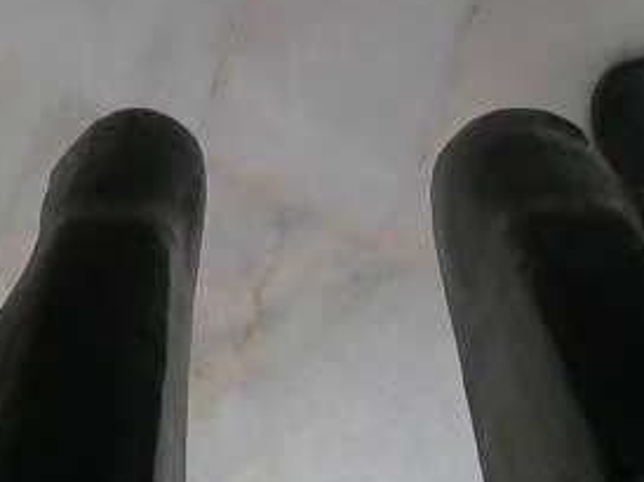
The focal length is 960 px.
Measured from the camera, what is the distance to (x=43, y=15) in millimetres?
618

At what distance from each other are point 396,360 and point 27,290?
1.874 feet

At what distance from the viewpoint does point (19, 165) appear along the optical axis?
25.39 inches

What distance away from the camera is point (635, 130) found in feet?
1.857

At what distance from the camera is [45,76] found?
0.628 metres

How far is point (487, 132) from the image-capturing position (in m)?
0.100

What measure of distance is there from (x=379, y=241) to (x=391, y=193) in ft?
0.102

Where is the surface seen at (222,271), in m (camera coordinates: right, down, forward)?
(-0.066, 0.019, 0.640)

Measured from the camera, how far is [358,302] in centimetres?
63.0

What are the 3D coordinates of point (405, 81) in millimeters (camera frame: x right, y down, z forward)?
(51, -99, 594)

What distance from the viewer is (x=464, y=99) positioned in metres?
0.591

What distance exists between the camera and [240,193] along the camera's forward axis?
627mm

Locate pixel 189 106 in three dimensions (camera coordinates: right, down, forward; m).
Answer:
(-0.086, -0.087, 0.619)

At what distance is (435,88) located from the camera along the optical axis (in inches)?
23.33
